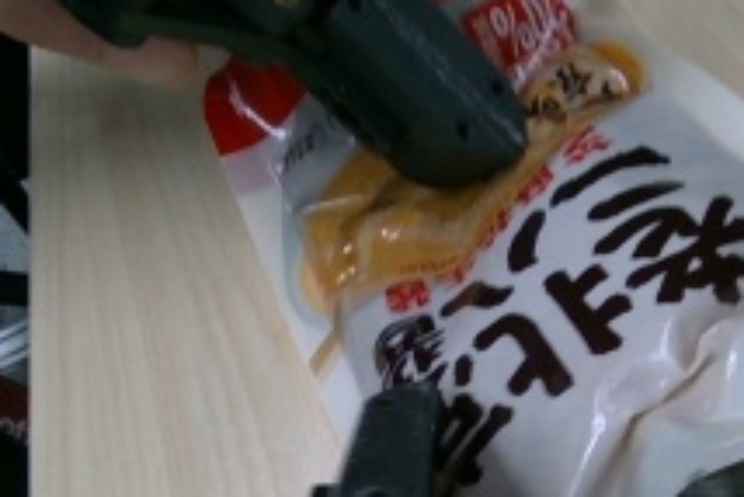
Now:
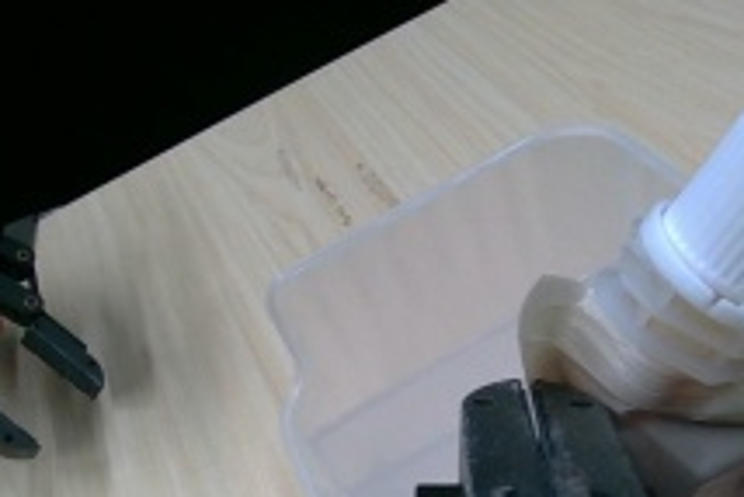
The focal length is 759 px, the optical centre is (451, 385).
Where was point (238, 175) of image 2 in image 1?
out of view
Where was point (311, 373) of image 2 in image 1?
out of view
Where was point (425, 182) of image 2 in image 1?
out of view
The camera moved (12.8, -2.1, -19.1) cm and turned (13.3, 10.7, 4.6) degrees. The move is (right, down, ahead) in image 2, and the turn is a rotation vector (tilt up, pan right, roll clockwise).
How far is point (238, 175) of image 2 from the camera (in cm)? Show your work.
Match in image 1: out of view, so can't triangulate
Depth by eye ≈ 44.7 cm
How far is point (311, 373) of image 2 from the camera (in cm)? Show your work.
Match in image 1: out of view, so can't triangulate
Depth by eye ≈ 26.2 cm
